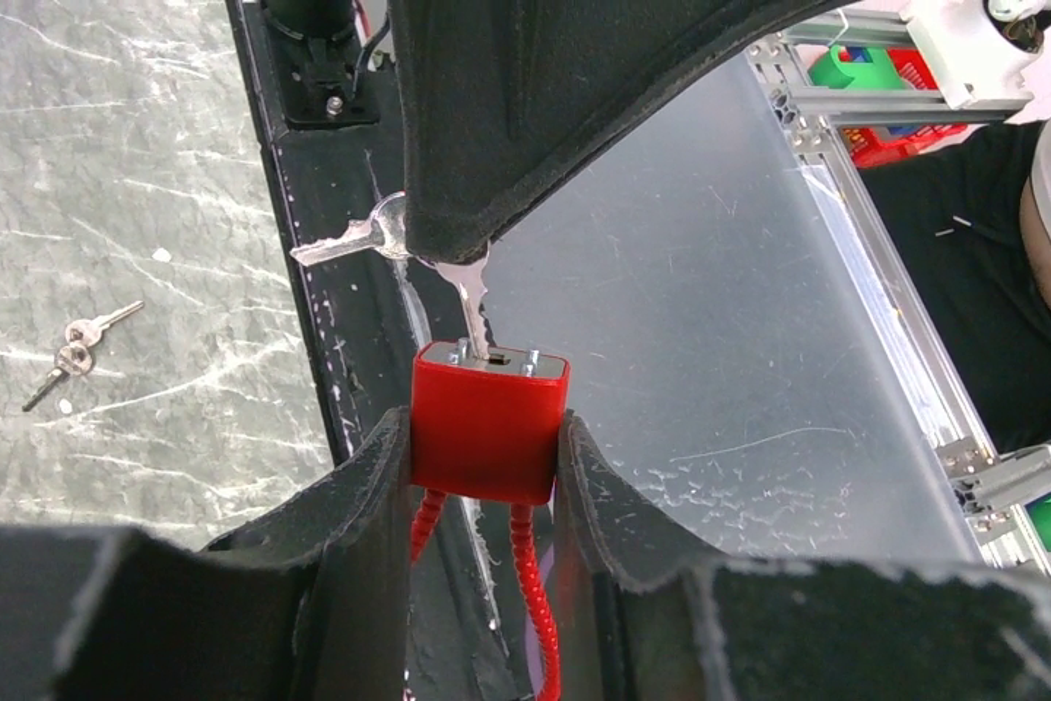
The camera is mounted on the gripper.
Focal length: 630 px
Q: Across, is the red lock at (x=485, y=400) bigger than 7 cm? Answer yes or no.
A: No.
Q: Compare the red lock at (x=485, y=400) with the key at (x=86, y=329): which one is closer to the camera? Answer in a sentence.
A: The red lock is the nearer one.
